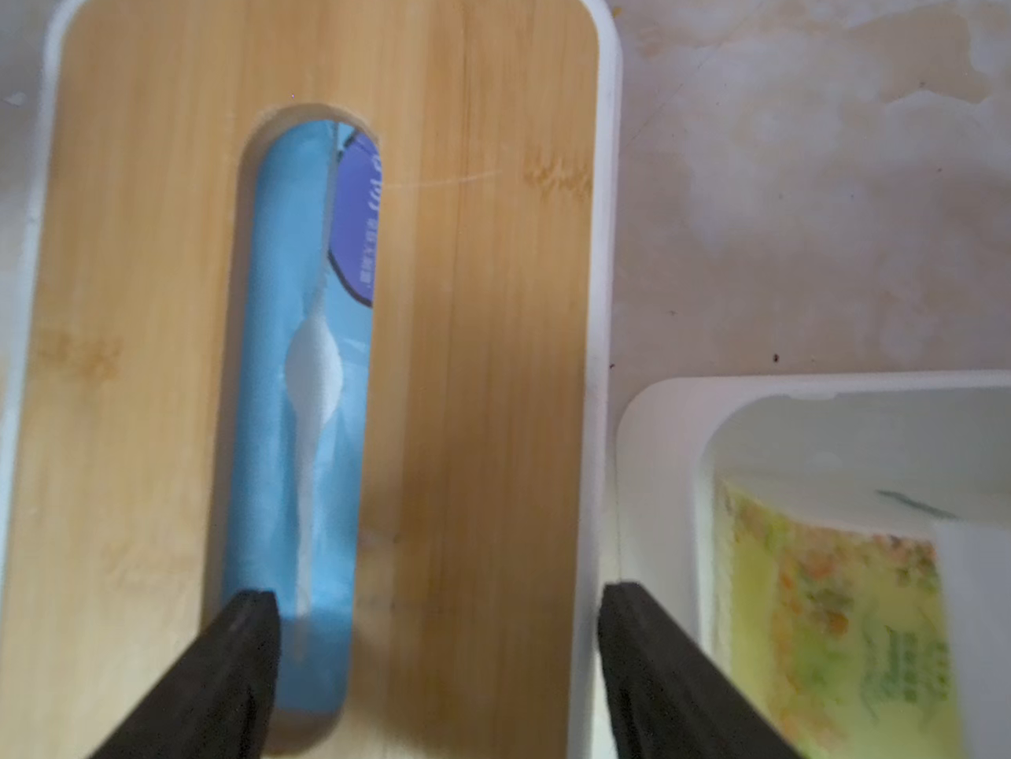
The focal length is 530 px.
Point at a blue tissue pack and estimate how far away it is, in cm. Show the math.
Pixel: (267, 394)
Edges: (234, 421), (364, 430)
Span in the image = sqrt((364 - 234)**2 + (430 - 421)**2) = 130 px
Actual span ~ 2.9 cm
Depth = focal length * actual span / span in the image = 530 * 2.9 / 130 = 11.8 cm
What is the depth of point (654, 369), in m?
0.162
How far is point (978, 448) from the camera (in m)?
0.153
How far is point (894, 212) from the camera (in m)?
0.159
